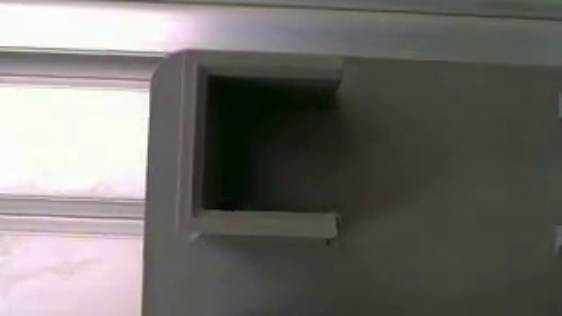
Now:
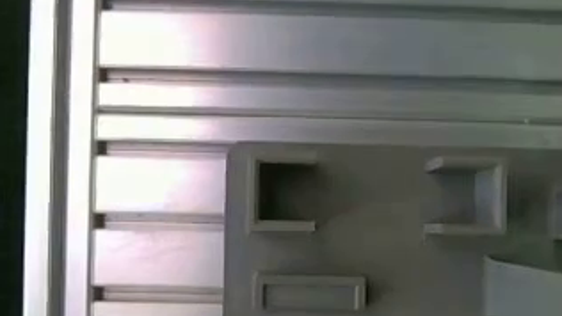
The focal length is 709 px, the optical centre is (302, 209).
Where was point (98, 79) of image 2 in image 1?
out of view
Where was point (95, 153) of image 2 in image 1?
out of view
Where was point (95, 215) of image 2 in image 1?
out of view
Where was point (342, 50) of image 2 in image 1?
out of view
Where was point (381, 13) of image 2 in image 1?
out of view
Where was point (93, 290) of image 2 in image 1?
out of view
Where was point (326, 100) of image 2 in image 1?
out of view
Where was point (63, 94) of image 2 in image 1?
out of view
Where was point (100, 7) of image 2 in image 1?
out of view
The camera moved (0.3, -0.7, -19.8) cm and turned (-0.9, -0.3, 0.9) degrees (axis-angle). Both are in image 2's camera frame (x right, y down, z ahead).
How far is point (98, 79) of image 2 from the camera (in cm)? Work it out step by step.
Same point in image 1: out of view, so can't triangulate
Depth: about 38.9 cm
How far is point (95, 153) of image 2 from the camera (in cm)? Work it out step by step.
Same point in image 1: out of view, so can't triangulate
Depth: about 38.8 cm
